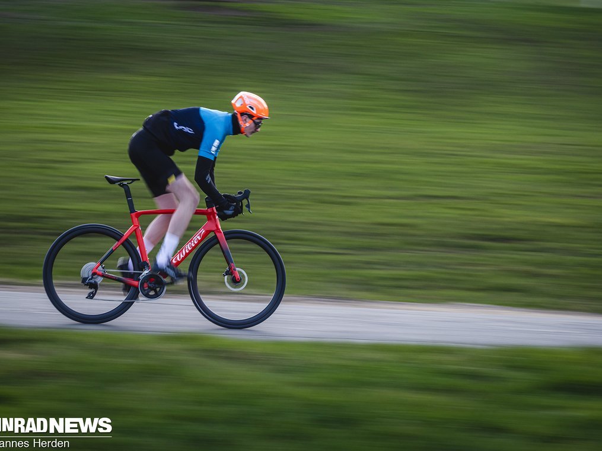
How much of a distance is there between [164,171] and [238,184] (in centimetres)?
942

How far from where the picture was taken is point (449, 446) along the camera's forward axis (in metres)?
8.45

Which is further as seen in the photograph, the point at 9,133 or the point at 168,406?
the point at 9,133

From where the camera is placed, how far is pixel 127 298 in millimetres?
12179

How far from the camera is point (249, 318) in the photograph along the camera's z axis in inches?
488

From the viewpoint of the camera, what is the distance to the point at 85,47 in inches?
1391

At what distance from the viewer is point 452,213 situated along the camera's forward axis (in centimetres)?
1980

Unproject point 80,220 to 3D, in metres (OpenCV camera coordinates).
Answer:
(-2.80, -0.06, 18.23)

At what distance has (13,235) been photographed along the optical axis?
17185 millimetres

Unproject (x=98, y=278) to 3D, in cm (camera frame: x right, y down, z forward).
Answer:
(-172, 45, 1216)

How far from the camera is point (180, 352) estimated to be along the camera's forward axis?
1065 cm

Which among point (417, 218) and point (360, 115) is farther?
point (360, 115)

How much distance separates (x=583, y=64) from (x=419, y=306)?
863 inches

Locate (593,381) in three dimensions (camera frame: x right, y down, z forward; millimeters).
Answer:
(2097, 1117, 10251)

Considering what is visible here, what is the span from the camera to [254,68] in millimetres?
33749

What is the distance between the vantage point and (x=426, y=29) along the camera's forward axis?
39971mm

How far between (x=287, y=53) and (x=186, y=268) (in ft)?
68.1

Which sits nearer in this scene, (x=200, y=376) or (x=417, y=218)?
(x=200, y=376)

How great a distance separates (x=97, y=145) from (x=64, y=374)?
1466cm

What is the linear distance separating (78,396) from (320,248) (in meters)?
8.66

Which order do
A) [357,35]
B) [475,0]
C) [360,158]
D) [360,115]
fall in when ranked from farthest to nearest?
[475,0]
[357,35]
[360,115]
[360,158]

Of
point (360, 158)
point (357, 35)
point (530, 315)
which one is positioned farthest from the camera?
point (357, 35)

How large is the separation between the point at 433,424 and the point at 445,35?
30.8 meters
